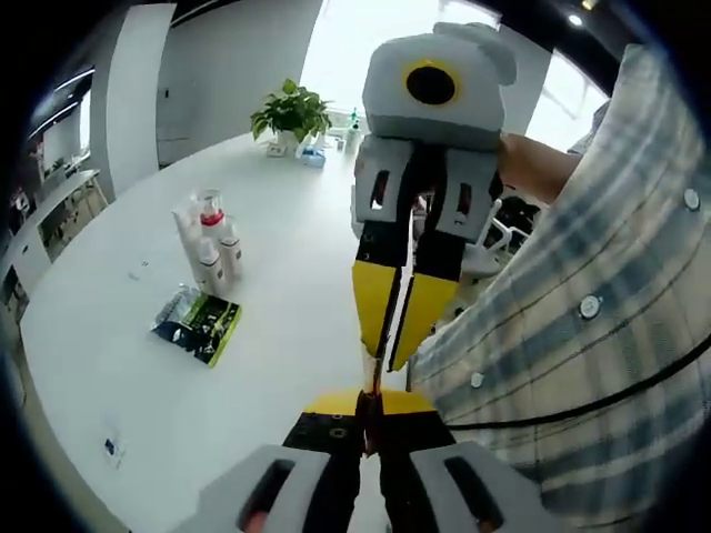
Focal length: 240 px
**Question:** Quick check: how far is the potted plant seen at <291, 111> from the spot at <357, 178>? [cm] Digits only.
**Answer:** 98.1

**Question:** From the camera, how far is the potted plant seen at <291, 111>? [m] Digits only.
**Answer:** 0.769

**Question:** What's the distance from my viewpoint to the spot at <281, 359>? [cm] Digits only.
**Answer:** 31.5

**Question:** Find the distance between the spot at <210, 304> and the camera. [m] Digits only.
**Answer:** 0.336

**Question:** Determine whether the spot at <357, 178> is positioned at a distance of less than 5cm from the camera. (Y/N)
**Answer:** N

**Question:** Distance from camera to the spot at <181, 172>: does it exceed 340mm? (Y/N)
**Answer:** Y

